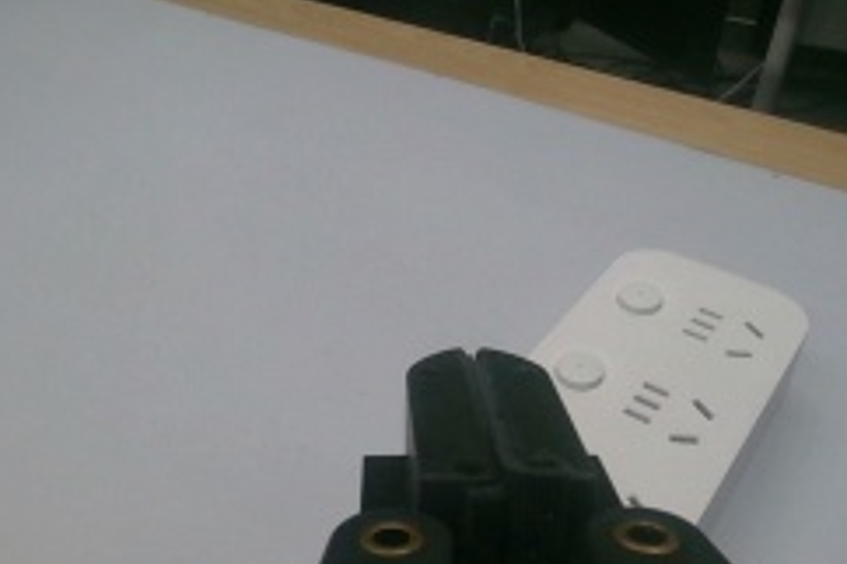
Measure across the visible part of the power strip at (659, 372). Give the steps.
Actual span ≈ 6.8 cm
Edge pixels: (564, 318), (753, 425)
Span in pixels = √((753 − 564)² + (425 − 318)²) = 217 px
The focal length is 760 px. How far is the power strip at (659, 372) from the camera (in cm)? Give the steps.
Distance from the camera = focal length × actual span ÷ span in pixels = 760 × 6.8 ÷ 217 = 23.8 cm
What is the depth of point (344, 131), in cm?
42.2
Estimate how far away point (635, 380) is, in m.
0.234
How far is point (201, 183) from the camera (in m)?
0.384
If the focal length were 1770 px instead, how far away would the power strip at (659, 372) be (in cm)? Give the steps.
Distance from the camera = focal length × actual span ÷ span in pixels = 1770 × 6.8 ÷ 217 = 55.5 cm
